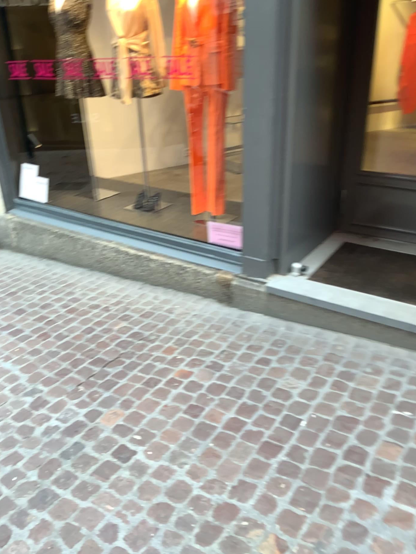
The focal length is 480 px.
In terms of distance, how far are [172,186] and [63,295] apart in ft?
6.07

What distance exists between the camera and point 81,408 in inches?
94.7

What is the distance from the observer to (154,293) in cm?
349

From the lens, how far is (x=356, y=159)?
11.3ft

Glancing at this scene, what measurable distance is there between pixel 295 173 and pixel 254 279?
70cm

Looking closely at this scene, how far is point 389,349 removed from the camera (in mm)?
2579

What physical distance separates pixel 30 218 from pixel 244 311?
7.32 feet

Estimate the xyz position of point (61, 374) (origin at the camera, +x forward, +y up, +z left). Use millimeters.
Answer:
(2684, -546, 818)

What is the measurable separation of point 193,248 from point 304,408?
1489mm

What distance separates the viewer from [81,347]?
2.92m

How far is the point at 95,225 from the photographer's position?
3.93 m

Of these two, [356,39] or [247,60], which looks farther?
[356,39]

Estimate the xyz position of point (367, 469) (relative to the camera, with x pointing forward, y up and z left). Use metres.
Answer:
(1.89, -0.76, -0.63)

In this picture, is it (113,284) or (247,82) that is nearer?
(247,82)

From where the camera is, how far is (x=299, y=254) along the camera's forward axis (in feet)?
10.7

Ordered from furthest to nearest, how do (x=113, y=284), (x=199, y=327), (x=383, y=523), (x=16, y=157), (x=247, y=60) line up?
(x=16, y=157)
(x=113, y=284)
(x=199, y=327)
(x=247, y=60)
(x=383, y=523)

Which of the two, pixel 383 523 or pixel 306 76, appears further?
pixel 306 76

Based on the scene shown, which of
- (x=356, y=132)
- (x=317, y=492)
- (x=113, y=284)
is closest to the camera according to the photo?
(x=317, y=492)

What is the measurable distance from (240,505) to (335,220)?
243 cm

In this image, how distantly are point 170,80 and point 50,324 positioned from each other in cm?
178

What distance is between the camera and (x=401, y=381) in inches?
91.8

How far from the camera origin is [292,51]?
2.57 meters

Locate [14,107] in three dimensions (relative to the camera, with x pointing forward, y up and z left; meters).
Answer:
(4.38, 1.55, 1.77)
